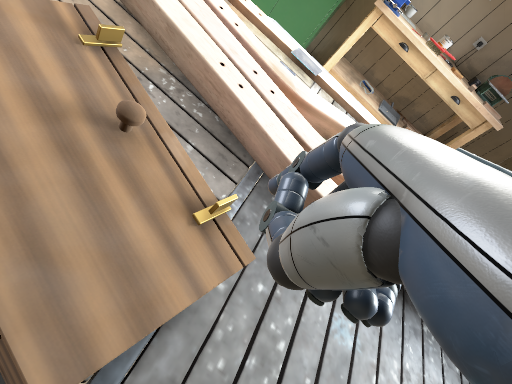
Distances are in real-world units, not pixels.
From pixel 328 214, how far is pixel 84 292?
0.231 metres

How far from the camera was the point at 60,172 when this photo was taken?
283 millimetres

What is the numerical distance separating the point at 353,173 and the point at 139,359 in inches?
15.90

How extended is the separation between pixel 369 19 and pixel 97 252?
2.971 m

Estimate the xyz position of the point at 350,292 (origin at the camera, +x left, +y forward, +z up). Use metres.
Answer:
(-0.037, 0.124, -0.040)

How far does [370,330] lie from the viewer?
65.4 centimetres

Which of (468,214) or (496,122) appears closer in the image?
(468,214)

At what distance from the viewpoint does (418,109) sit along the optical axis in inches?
133.79

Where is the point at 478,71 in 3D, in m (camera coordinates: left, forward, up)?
(-2.128, 3.012, 1.153)

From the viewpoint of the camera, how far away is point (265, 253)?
60.1 cm

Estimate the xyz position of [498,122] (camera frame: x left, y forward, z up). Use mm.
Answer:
(-2036, 2645, 584)

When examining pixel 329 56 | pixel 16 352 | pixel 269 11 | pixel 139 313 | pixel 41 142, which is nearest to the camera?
pixel 16 352

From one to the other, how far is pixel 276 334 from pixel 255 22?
1031 millimetres

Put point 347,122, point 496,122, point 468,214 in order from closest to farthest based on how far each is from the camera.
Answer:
point 468,214, point 347,122, point 496,122

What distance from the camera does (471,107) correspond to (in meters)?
2.704

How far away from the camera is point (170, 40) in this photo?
0.723 meters

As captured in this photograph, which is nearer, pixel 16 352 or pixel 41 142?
pixel 16 352

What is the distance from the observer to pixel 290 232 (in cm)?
10.4

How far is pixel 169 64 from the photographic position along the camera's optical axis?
0.736 meters

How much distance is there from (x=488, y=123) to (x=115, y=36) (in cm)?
320.8

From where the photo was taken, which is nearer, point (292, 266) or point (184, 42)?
point (292, 266)

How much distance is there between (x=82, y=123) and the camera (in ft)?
1.057

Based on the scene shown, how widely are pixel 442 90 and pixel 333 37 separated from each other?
1.242 metres
